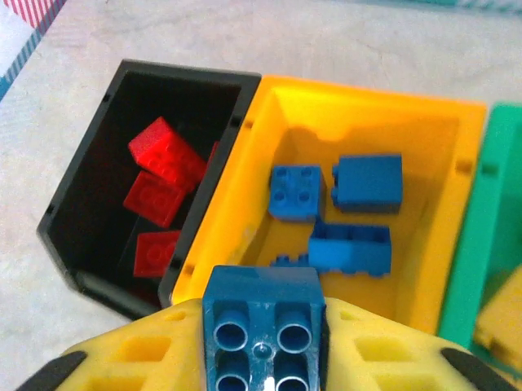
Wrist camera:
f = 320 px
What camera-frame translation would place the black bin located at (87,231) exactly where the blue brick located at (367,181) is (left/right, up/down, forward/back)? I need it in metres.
Right by 0.199 m; up by 0.037 m; back by 0.045 m
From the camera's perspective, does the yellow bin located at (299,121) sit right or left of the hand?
Right
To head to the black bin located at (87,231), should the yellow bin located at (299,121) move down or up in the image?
Down
